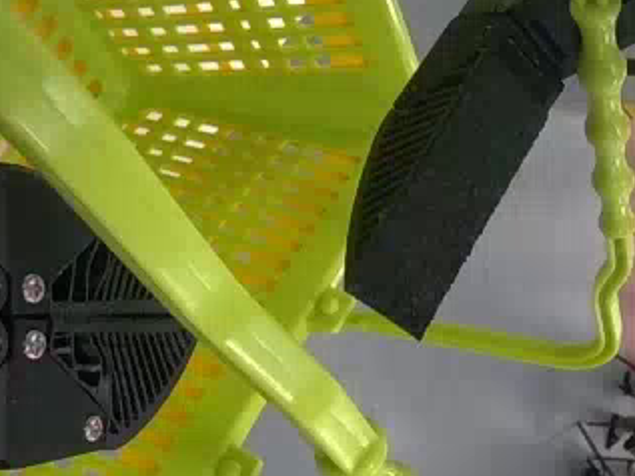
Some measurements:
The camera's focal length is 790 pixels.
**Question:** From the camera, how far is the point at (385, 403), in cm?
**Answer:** Maybe 241.8cm.

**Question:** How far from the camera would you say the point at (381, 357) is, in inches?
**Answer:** I'd estimate 93.0in.

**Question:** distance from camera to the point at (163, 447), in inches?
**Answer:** About 13.2in from the camera.

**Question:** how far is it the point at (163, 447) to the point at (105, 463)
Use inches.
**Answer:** Roughly 1.0in.

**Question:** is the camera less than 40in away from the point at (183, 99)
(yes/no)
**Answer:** Yes.

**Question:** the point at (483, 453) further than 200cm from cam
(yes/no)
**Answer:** Yes.

